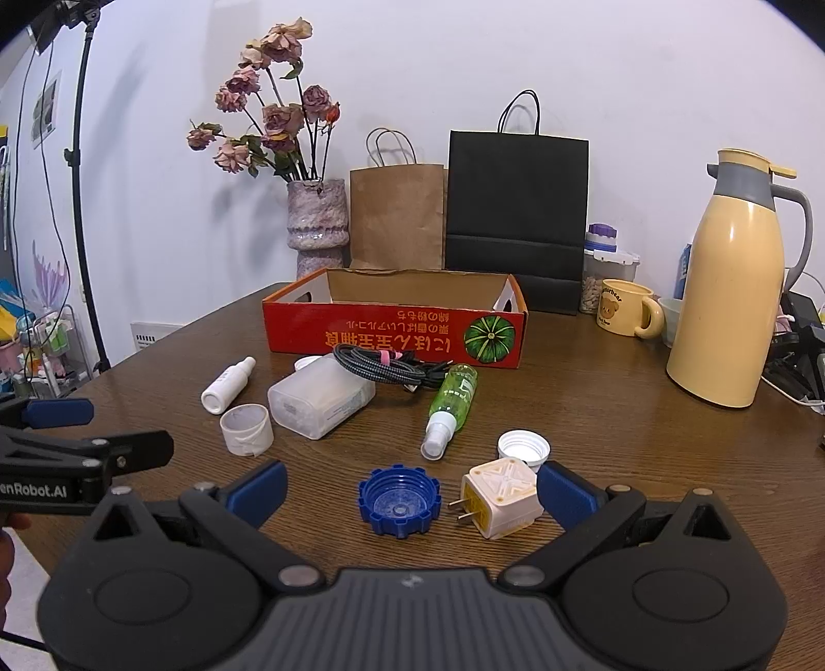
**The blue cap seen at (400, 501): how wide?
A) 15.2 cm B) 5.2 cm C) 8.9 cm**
B

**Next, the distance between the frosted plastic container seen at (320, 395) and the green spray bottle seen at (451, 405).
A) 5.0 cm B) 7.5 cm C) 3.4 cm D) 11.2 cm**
D

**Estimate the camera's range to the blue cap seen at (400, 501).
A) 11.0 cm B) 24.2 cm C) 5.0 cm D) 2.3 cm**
B

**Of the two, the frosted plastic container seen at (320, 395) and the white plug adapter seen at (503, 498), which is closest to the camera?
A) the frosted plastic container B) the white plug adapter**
B

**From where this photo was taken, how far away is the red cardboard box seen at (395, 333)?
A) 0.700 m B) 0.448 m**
B

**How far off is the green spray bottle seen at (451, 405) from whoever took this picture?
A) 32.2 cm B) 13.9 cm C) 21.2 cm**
A

